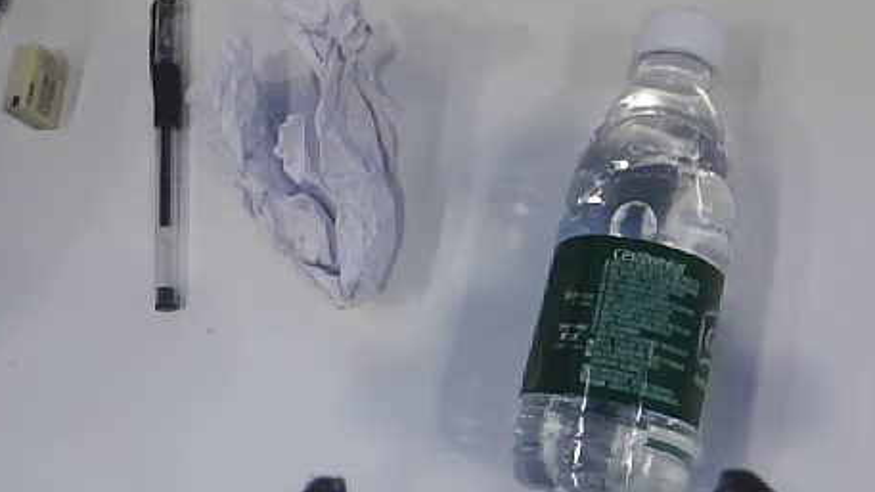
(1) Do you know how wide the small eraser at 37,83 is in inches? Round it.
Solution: Maybe 1 in.
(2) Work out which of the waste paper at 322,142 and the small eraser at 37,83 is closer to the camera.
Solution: The waste paper, I think.
